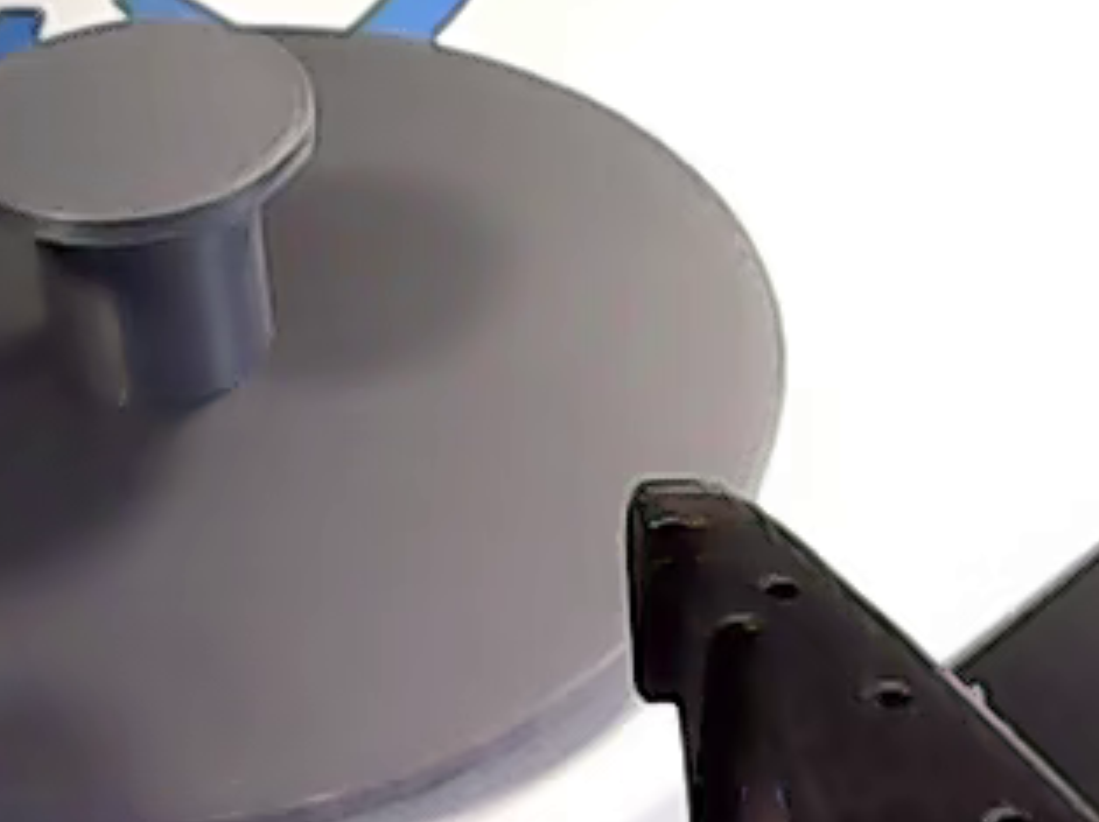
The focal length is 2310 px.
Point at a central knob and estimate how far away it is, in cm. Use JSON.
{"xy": [134, 141], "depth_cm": 16.1}
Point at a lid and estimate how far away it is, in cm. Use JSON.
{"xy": [379, 323], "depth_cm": 17.6}
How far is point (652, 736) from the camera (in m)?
0.144
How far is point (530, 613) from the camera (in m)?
0.149
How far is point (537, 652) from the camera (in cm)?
14.6
